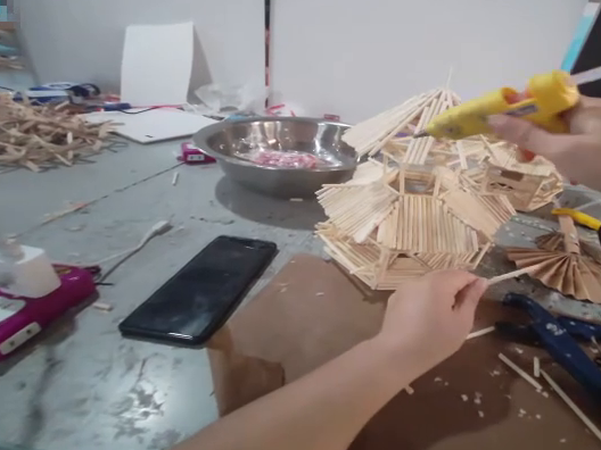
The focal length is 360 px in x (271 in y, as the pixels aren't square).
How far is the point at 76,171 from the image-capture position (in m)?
0.70

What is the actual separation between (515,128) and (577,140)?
1.44 inches

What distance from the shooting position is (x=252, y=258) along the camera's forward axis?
0.46 metres

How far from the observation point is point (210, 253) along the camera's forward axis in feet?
1.56

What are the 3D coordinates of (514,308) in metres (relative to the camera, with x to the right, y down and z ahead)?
(0.227, 0.121, 0.371)

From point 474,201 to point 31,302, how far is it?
0.43 m

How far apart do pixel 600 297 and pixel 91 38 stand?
147.2cm

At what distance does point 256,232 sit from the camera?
0.52m

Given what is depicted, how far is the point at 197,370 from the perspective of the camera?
1.157 feet

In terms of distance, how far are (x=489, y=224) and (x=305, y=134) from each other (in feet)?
1.41

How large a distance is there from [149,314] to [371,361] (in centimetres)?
22.7

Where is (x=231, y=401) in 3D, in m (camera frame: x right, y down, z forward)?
(-0.043, 0.162, 0.309)

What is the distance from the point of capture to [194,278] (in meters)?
0.44

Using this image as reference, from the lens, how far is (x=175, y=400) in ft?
1.09

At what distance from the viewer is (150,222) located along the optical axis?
54.6 cm

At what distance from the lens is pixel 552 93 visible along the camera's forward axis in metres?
0.16

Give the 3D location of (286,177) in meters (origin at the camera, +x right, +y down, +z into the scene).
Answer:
(-0.020, -0.101, 0.587)
